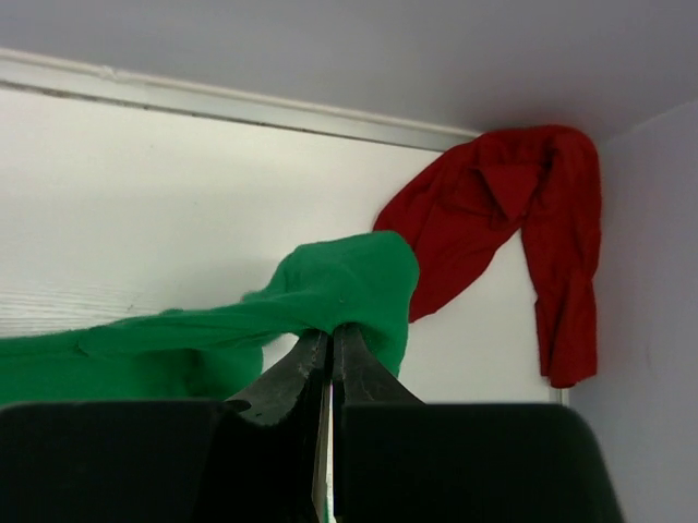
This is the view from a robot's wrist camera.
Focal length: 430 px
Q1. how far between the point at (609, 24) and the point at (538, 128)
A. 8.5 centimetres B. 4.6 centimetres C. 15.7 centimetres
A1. C

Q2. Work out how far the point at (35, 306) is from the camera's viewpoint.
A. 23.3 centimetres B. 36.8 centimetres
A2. B

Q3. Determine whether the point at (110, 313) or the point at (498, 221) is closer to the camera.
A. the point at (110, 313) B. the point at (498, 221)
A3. A

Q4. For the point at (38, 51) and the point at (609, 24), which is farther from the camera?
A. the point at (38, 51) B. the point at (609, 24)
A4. A

